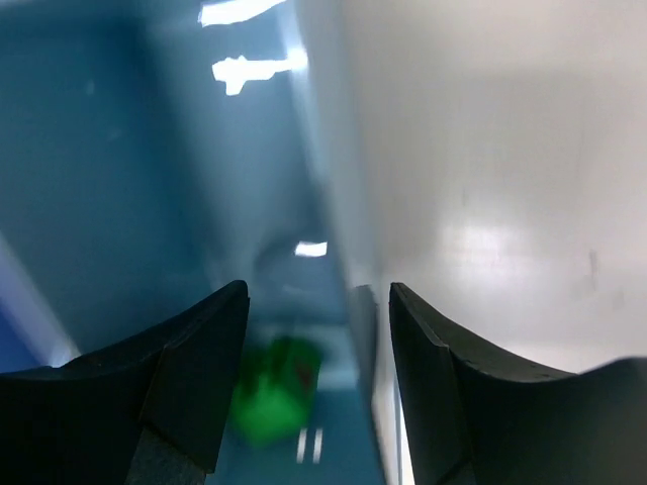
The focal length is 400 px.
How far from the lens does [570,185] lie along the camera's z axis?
12.9 cm

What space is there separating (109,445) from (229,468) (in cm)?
12.4

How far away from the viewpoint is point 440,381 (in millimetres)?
77

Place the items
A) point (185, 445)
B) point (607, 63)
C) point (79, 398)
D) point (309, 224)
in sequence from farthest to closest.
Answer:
point (309, 224)
point (607, 63)
point (185, 445)
point (79, 398)

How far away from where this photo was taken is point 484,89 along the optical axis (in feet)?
0.388

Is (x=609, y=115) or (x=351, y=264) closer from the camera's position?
(x=609, y=115)

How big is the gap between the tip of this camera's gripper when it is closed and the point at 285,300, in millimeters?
22

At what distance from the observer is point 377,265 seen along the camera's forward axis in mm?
153

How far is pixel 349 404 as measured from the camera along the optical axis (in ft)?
0.615

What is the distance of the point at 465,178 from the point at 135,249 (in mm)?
113

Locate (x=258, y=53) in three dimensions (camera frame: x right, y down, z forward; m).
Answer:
(-0.022, -0.056, 0.119)

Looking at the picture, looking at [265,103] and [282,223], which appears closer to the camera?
[265,103]

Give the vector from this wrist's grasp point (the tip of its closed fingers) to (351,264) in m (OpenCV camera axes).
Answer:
(0.013, -0.010, 0.004)

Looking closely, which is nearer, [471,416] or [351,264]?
[471,416]

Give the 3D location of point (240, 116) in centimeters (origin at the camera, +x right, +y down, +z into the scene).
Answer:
(-3.0, -4.0, 12.9)

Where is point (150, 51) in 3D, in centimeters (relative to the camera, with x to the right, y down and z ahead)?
(-5.7, -5.9, 12.3)

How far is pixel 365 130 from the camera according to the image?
12.9cm

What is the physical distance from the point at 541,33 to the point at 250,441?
0.184 metres

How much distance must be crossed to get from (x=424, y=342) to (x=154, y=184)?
0.104 m

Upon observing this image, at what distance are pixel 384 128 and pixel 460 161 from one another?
27 millimetres

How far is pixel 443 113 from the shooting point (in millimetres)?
123

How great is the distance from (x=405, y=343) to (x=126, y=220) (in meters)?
0.097

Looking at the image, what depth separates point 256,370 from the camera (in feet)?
0.530

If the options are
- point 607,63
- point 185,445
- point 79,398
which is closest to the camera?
point 79,398

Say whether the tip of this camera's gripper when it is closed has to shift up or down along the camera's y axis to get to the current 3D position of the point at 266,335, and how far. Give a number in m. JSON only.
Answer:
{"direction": "down", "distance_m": 0.024}

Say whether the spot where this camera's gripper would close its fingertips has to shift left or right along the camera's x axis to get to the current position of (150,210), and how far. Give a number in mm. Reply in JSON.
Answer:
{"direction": "left", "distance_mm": 57}

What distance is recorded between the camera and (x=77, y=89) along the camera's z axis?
11.3 centimetres
